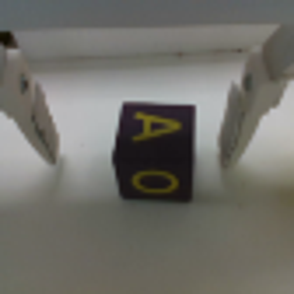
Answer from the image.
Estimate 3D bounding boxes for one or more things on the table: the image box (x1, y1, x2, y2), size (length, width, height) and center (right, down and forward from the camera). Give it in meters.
1. dark purple letter cube: [112, 102, 196, 200]; [0.036, 0.036, 0.036]; [0.005, 0.003, 0.182] m

